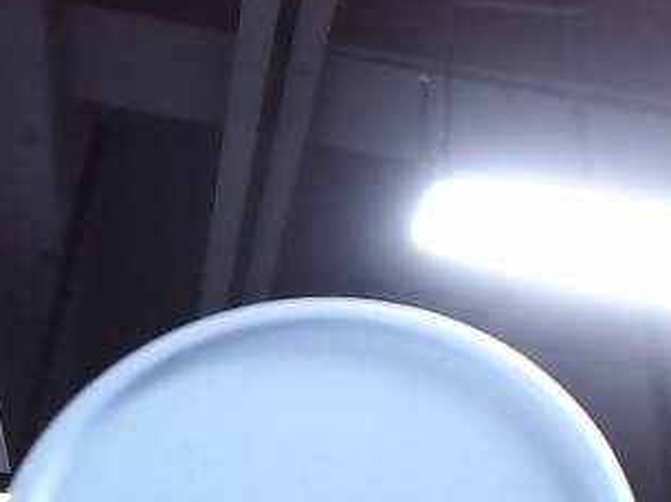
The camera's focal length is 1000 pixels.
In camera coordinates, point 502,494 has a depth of 10 cm.
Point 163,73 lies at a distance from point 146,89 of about 8 cm.
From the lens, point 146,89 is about 277 cm away.
